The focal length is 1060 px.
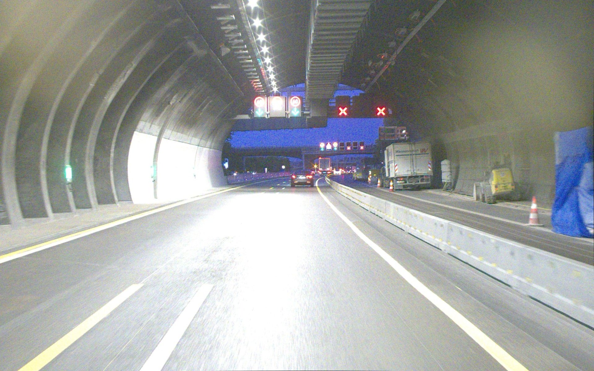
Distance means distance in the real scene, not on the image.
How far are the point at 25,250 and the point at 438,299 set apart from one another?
889 centimetres

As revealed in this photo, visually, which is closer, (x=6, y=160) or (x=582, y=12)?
(x=6, y=160)

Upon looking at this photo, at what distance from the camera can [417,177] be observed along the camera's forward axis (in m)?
70.9

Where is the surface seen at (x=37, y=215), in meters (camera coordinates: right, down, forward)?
(-6.82, 0.89, 28.09)

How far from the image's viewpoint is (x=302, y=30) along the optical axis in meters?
49.7

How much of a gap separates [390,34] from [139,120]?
541 inches

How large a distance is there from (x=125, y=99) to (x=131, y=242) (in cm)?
1915

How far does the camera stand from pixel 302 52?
5960cm

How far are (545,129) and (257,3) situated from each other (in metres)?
13.3

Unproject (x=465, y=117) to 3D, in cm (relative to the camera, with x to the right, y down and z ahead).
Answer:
(973, -365, 6038)

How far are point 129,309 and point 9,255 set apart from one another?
7.12 m

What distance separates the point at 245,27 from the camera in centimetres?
4028

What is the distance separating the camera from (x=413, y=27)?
46.0m

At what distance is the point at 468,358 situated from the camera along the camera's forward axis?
8.52 m

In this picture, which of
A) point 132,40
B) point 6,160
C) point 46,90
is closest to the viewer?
point 6,160

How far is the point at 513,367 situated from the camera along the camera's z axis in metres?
8.16

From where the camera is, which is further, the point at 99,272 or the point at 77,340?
the point at 99,272

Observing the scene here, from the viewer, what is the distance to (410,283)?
14.1 metres

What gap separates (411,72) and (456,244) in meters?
44.2

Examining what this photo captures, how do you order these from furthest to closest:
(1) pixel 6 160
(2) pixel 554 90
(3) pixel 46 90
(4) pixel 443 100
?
(4) pixel 443 100 → (2) pixel 554 90 → (3) pixel 46 90 → (1) pixel 6 160

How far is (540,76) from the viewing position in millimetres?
39490

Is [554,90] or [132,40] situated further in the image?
[554,90]

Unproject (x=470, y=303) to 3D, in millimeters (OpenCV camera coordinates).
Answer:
(1983, 1373, 12004)
